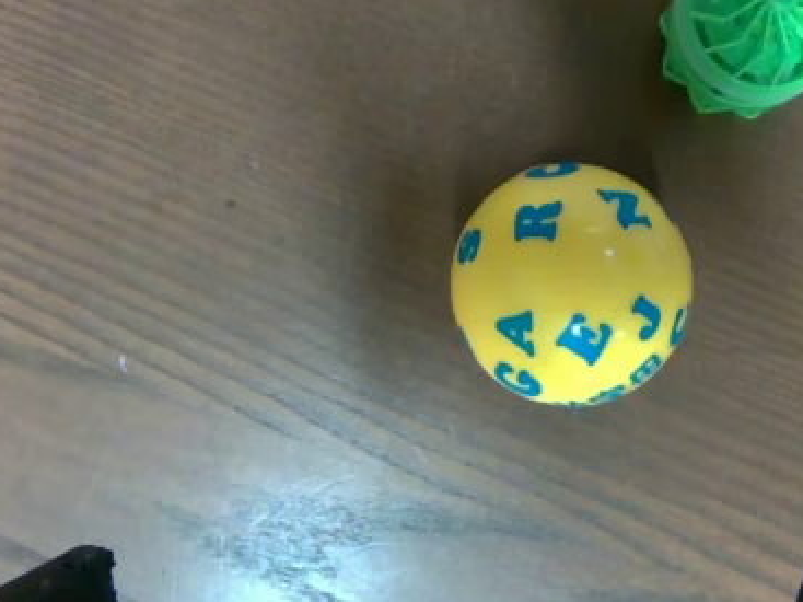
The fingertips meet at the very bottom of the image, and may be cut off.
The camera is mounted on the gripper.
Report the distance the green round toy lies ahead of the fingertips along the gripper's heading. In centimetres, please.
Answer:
15.3 cm.
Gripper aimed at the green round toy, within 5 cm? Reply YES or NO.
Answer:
NO.
